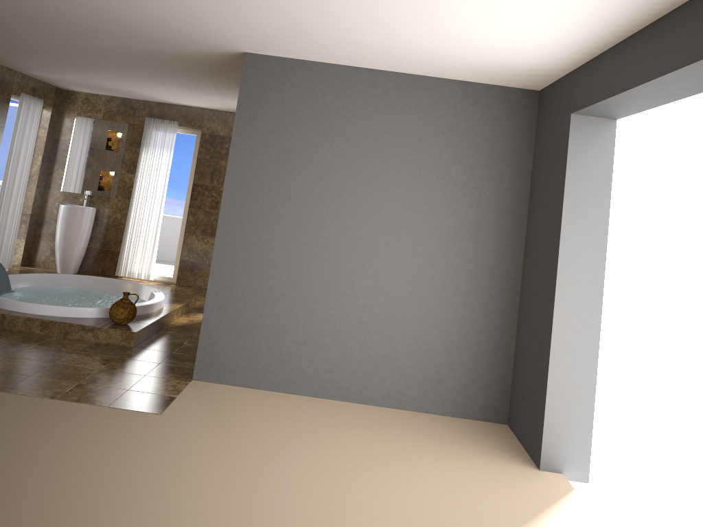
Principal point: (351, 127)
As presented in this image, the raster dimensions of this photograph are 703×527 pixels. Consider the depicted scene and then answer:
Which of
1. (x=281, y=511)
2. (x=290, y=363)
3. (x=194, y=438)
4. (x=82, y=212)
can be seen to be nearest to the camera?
(x=281, y=511)

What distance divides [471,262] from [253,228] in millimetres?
1671

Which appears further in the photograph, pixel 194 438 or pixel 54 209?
pixel 54 209

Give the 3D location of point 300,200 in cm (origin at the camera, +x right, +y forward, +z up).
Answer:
(-39, 454, -56)

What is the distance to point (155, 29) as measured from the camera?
4368mm

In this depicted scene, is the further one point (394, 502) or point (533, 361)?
point (533, 361)

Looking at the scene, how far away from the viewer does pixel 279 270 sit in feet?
14.7

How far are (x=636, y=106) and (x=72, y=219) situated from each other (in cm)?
708

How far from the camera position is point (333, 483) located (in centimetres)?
307

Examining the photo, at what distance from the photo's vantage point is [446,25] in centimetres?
336

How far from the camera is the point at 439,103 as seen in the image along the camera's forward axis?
15.2 ft

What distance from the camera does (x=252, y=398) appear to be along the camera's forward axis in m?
4.16

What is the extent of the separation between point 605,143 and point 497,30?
1.16m

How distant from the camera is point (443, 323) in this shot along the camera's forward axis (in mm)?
4417

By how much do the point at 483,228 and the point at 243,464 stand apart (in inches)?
91.5

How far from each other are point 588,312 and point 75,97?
7438 millimetres

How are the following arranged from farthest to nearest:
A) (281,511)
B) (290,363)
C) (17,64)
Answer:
(17,64), (290,363), (281,511)

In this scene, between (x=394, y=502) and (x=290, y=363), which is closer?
(x=394, y=502)

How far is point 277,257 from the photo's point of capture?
14.7ft

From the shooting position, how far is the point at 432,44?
3777 mm

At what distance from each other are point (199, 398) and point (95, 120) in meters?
5.52

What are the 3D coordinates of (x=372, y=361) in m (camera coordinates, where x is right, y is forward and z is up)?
(0.15, 4.38, -1.74)

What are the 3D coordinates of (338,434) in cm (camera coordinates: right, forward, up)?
(-8, 373, -193)
